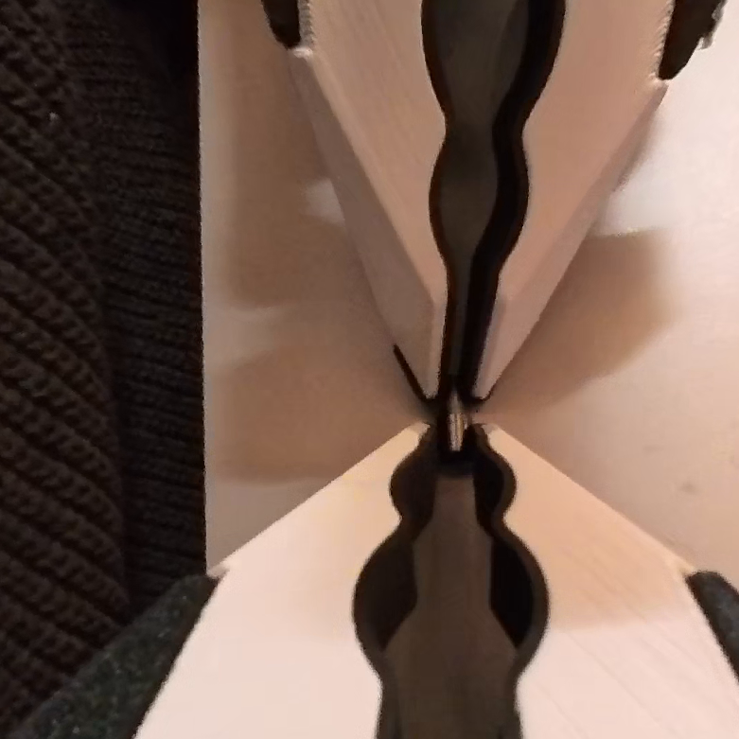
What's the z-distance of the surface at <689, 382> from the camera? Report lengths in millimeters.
approx. 149 mm
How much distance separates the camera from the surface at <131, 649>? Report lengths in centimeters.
approx. 8.4 cm
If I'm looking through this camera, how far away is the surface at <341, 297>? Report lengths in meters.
approx. 0.178 m
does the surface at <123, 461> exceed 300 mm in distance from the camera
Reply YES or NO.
NO
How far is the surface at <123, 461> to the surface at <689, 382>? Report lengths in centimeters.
approx. 12.2 cm
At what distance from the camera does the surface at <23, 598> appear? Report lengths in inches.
approx. 5.8 in
